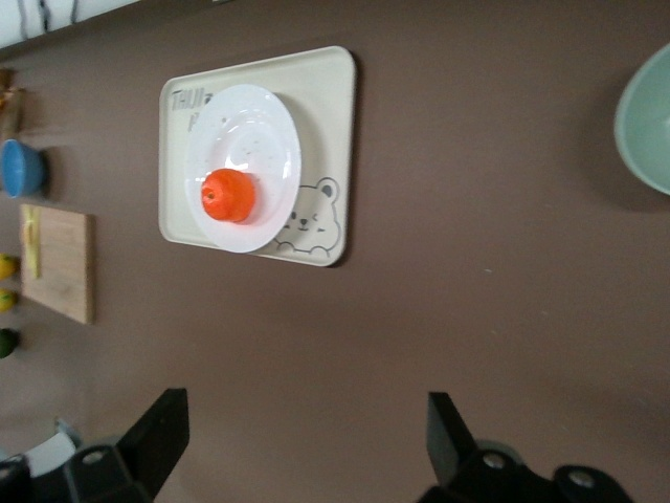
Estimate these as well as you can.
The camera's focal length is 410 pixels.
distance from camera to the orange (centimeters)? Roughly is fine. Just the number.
54
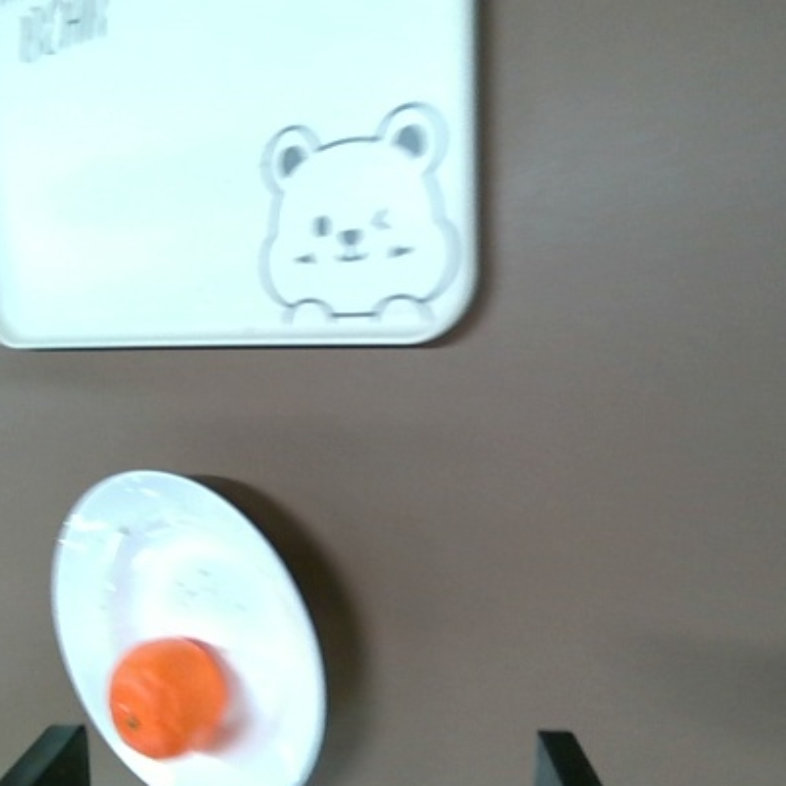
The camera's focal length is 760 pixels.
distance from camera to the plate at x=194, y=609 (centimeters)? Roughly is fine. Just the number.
49
